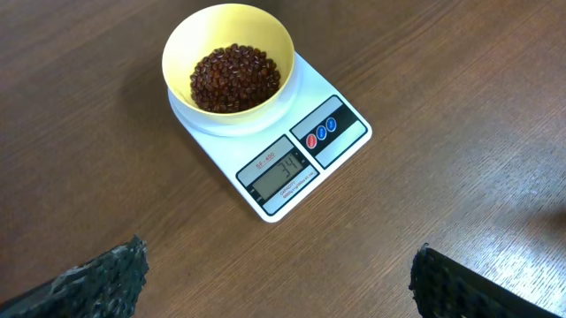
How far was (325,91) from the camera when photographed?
1.044ft

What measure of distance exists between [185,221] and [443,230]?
0.265 meters

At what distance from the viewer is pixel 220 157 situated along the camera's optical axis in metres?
0.292

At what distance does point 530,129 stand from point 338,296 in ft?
0.959

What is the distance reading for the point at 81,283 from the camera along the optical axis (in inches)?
2.61

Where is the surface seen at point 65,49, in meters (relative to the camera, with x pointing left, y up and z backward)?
(0.281, 0.143, -0.365)

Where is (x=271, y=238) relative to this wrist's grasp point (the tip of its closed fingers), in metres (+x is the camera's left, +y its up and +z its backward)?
(0.011, -0.046, -0.194)

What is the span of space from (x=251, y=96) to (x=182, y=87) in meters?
0.067

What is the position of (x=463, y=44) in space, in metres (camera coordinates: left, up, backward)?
(-0.233, 0.149, -0.367)

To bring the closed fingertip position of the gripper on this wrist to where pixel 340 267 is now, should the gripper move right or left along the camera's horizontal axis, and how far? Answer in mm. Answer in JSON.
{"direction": "right", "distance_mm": 57}

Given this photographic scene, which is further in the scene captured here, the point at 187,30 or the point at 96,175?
the point at 96,175

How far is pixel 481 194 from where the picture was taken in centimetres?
30.5

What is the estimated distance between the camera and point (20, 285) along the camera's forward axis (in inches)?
10.79

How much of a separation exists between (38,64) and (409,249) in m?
0.488

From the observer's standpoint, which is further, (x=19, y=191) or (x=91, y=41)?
(x=91, y=41)

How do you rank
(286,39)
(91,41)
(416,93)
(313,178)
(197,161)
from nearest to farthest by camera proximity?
(286,39), (313,178), (197,161), (416,93), (91,41)

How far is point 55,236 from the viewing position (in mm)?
289

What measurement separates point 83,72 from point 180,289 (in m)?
0.288

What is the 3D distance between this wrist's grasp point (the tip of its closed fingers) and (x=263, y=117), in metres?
0.204

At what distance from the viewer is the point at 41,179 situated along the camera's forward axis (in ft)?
1.013

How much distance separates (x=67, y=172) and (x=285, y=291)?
10.45 inches

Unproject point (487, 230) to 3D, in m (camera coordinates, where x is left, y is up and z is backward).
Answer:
(-0.211, -0.072, -0.293)

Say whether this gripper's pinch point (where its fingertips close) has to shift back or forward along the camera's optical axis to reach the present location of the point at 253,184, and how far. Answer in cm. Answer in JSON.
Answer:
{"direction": "forward", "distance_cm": 19.2}

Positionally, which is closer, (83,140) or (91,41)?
(83,140)

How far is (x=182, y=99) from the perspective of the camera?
0.823 feet

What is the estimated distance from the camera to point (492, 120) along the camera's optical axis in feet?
1.091

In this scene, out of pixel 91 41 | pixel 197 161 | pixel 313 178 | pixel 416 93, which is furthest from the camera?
pixel 91 41
